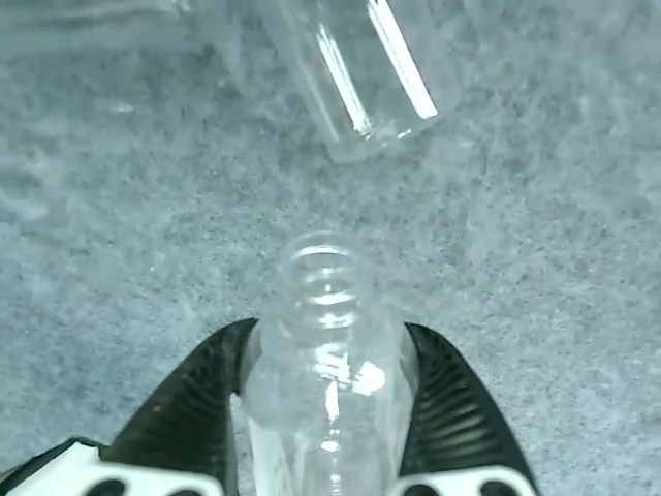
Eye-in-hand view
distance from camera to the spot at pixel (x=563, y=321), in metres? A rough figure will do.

Approx. 0.19 m

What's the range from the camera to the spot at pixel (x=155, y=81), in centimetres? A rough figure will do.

Approx. 15 cm

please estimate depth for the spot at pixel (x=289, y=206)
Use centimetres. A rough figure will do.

Approx. 17 cm

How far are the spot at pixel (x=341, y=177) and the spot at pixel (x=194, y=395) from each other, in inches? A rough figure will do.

Approx. 4 in

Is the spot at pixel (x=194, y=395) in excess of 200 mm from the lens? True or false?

False

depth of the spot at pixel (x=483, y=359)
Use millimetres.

Approx. 192 mm

